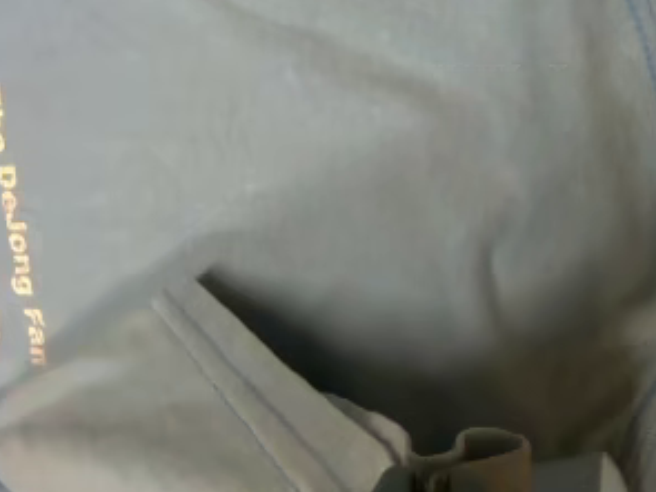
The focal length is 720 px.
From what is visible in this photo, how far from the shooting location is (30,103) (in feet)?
0.810

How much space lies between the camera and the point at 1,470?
0.877 ft

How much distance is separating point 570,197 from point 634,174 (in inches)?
0.69

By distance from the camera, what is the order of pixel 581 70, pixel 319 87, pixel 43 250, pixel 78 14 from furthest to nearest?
pixel 43 250 > pixel 78 14 > pixel 319 87 > pixel 581 70

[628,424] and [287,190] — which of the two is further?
[287,190]

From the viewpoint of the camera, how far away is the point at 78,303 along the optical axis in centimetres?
25.3

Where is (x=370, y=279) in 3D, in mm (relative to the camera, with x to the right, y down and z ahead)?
(13, 10, 211)

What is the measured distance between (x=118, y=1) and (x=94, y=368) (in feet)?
0.384

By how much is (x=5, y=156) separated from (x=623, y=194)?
7.78 inches

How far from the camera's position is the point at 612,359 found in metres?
0.187

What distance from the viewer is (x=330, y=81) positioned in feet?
0.676

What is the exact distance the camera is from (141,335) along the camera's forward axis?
24.1 cm

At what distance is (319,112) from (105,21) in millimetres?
75

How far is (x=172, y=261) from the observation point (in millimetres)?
236

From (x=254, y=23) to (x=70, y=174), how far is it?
8.1cm

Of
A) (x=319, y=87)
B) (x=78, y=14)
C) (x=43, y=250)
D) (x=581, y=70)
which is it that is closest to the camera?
(x=581, y=70)

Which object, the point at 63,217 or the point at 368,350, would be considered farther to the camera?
the point at 63,217

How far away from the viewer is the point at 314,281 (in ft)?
0.716

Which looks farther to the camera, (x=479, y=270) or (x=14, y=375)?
(x=14, y=375)

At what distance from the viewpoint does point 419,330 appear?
0.208 meters

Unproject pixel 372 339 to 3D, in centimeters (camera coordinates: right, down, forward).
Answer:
(1.4, 2.8, 21.4)

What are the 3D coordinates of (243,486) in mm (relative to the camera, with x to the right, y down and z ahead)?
(-24, 71, 219)

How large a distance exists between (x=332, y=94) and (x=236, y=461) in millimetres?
112
